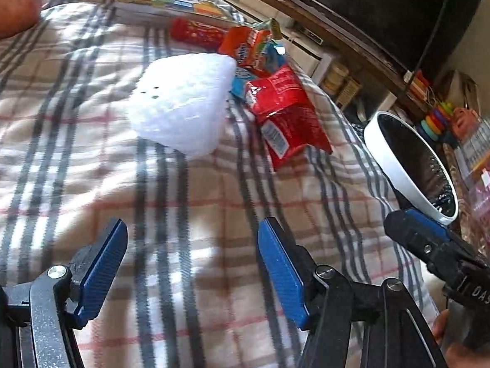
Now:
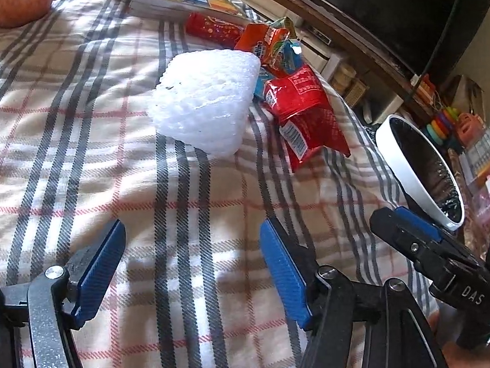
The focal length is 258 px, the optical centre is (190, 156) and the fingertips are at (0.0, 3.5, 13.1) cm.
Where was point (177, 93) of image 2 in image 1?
[152, 97]
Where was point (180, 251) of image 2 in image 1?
[159, 248]
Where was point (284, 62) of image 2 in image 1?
[268, 63]
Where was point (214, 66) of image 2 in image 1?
[188, 70]
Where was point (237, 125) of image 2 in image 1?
[209, 126]
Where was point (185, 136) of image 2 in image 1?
[161, 138]
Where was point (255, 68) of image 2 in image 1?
[230, 70]
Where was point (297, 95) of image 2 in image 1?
[276, 94]
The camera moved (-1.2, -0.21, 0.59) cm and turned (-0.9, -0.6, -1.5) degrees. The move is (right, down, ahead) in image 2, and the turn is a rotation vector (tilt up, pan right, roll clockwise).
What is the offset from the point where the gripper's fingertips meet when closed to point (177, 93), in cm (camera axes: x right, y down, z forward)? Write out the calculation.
In image 1: (152, 97)
Lens distortion: small
Without the rotation = (152, 97) rotated by (0.9, 0.6, 1.5) degrees = (156, 92)
Shift in x = 156 - 177 = -21 px
Pixels from centre = 156 - 190 = -34 px
Depth = (focal length · move right - pixels from centre · move ahead) / shift = (258 · (-1.2) - (-34) · 0.59) / (-21) = (-309.6 - (-20.06)) / (-21) = -289.54 / (-21) = 13.8 cm
Right of the camera = (x - centre x) · depth / focal length = (177 - 190) · 13.8 / 258 = -0.7 cm
Down from the camera = (y - centre y) · depth / focal length = (93 - 156) · 13.8 / 258 = -3.4 cm
Offset = (right, down, depth) - fingertips = (-0.7, -3.4, 13.8) - (0.0, 3.5, 13.1) = (-0.7, -6.9, 0.7) cm
Is that point where the fingertips would close? no
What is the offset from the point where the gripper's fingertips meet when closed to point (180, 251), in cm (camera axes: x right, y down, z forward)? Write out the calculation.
In image 1: (159, 248)
Lens distortion: too large to triangulate
Estimated depth ≈ 13.1 cm
Right of the camera ≈ -0.5 cm
Down from the camera ≈ 5.1 cm
Offset = (right, down, depth) - fingertips = (-0.5, 5.1, 13.1) - (0.0, 3.5, 13.1) = (-0.5, 1.6, 0.0) cm
Is that point where the fingertips would close? maybe
